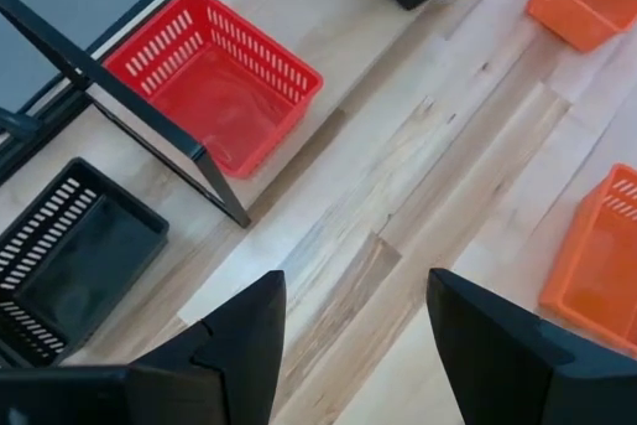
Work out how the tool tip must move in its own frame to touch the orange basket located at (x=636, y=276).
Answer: Right by 0.310 m, then down by 0.137 m, then forward by 0.262 m
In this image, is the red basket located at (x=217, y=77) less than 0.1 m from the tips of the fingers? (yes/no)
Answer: No
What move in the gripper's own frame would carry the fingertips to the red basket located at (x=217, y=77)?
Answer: Left by 0.111 m, then up by 0.052 m, then forward by 0.318 m
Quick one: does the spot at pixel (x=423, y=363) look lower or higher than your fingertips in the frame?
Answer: Lower
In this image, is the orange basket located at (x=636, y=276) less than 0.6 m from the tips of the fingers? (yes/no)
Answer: Yes
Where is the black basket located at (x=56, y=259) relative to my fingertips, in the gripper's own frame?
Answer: Left by 0.268 m, then down by 0.115 m, then forward by 0.253 m
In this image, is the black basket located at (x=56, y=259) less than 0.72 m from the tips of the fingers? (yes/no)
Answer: Yes
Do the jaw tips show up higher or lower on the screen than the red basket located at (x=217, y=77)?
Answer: Lower
